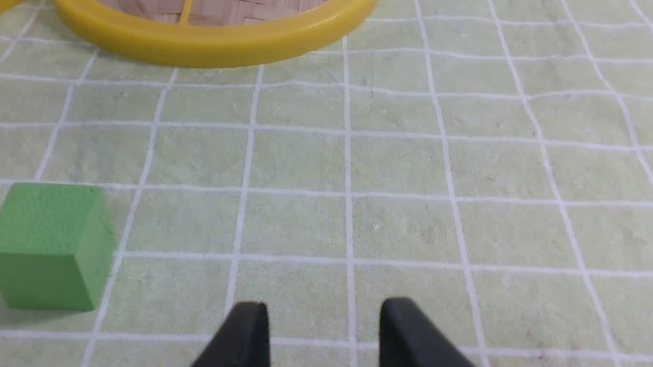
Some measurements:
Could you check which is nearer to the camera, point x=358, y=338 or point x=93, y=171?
point x=358, y=338

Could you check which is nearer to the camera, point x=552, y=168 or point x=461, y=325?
point x=461, y=325

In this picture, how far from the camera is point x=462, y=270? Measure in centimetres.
27.1

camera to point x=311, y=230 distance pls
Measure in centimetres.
28.2

